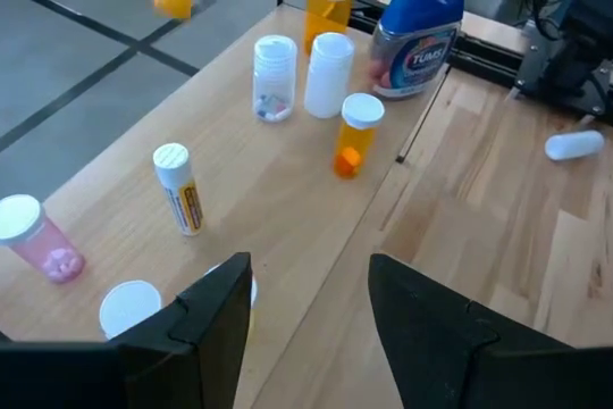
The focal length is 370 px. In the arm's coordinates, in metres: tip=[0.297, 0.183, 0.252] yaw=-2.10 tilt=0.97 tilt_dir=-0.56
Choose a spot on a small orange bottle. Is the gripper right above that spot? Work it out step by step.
Small orange bottle: at (320, 24)
Where the gripper would land: (286, 402)
Error right in the image ≈ 0.027 m
Error up in the image ≈ 0.285 m
Image right, in the arm's axes = (cos(yaw), sin(yaw)) = (cos(-2.10), sin(-2.10)) = (-0.505, -0.863)
Image up, in the arm's axes = (-sin(yaw), cos(yaw)) = (0.863, -0.505)
Move = error right · image right + error up · image up = 0.027 · (-0.505, -0.863) + 0.285 · (0.863, -0.505) = (0.232, -0.167) m
New position = tip + move = (0.297, 0.183) + (0.232, -0.167) = (0.529, 0.016) m
Length of the move = √(0.232² + (-0.167)²) = 0.286 m
Lined up (within 0.02 m)? 0.286 ≥ 0.02, so no
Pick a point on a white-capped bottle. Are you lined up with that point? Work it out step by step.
White-capped bottle: at (171, 158)
Where the gripper would land: (286, 402)
Error right in the image ≈ -0.066 m
Error up in the image ≈ 0.084 m
Image right, in the arm's axes = (cos(yaw), sin(yaw)) = (cos(-2.10), sin(-2.10)) = (-0.505, -0.863)
Image up, in the arm's axes = (-sin(yaw), cos(yaw)) = (0.863, -0.505)
Move = error right · image right + error up · image up = -0.066 · (-0.505, -0.863) + 0.084 · (0.863, -0.505) = (0.106, 0.015) m
New position = tip + move = (0.297, 0.183) + (0.106, 0.015) = (0.403, 0.198) m
Length of the move = √(0.106² + 0.015²) = 0.107 m
Lined up (within 0.02 m)? 0.107 ≥ 0.02, so no
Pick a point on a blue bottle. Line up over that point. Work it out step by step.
Blue bottle: at (419, 26)
Where the gripper would land: (286, 402)
Error right in the image ≈ 0.094 m
Error up in the image ≈ 0.222 m
Image right, in the arm's axes = (cos(yaw), sin(yaw)) = (cos(-2.10), sin(-2.10)) = (-0.505, -0.863)
Image up, in the arm's axes = (-sin(yaw), cos(yaw)) = (0.863, -0.505)
Move = error right · image right + error up · image up = 0.094 · (-0.505, -0.863) + 0.222 · (0.863, -0.505) = (0.144, -0.193) m
New position = tip + move = (0.297, 0.183) + (0.144, -0.193) = (0.441, -0.010) m
Length of the move = √(0.144² + (-0.193)²) = 0.241 m
Lined up before the move (within 0.02 m)? 0.241 ≥ 0.02, so no
